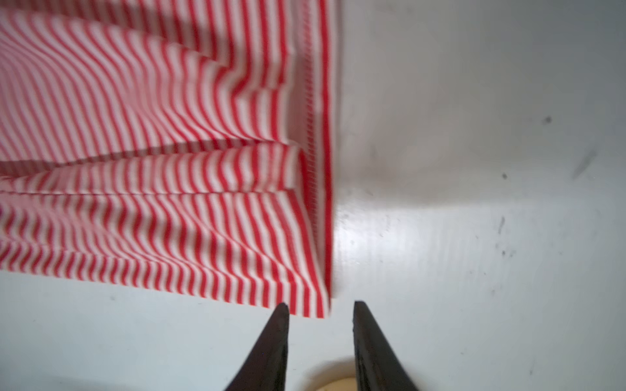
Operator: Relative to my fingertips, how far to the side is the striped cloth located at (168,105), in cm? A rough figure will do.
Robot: From here, 8 centimetres left.
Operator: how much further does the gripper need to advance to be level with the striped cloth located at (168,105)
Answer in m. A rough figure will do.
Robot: I'd say 0.06 metres.
